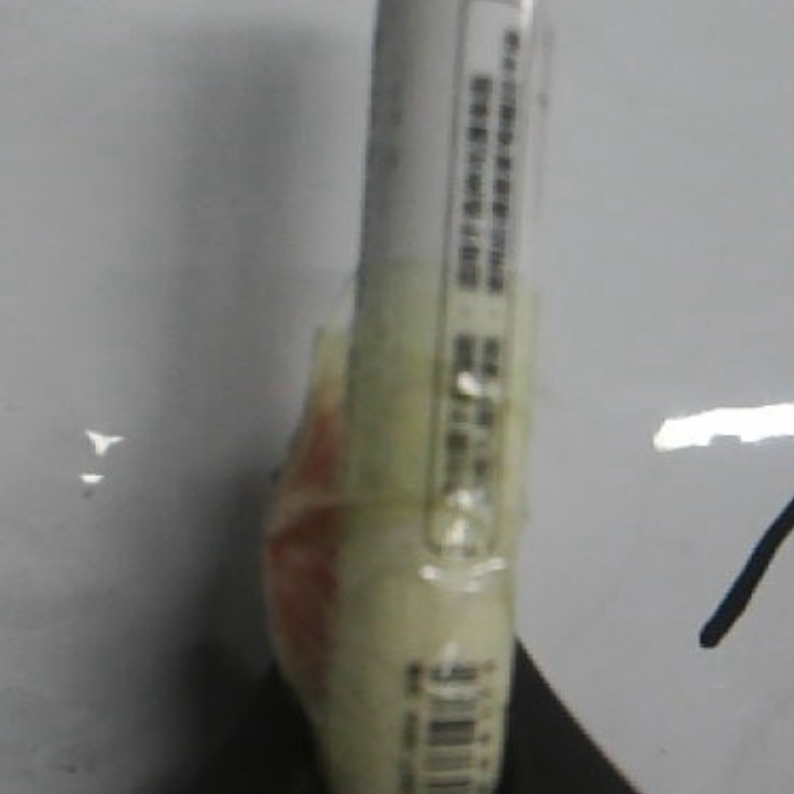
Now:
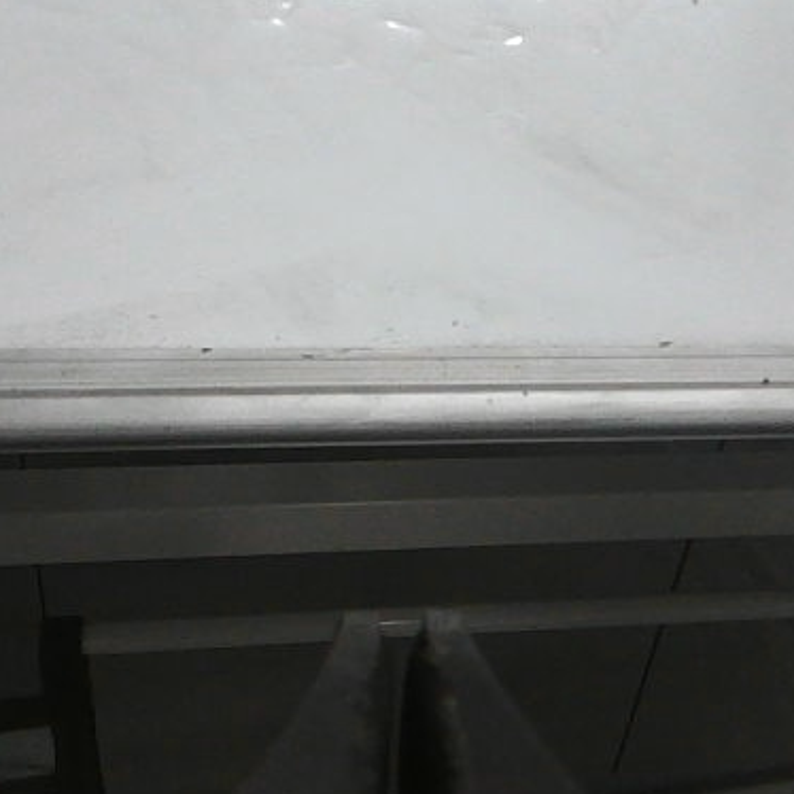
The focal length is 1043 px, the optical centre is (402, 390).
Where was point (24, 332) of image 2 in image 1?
out of view
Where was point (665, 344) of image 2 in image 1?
out of view
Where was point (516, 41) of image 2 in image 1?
out of view
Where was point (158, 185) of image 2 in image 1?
out of view
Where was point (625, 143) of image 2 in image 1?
out of view
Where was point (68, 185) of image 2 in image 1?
out of view
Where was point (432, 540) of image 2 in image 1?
out of view
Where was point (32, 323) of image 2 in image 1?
out of view
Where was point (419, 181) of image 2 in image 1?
out of view
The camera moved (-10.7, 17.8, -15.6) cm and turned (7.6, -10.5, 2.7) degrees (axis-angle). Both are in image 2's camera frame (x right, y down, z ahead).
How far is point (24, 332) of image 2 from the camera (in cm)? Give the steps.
Match in image 1: out of view, so can't triangulate
Depth ≈ 23.5 cm
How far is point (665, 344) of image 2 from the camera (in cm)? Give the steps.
Match in image 1: out of view, so can't triangulate
Depth ≈ 25.8 cm
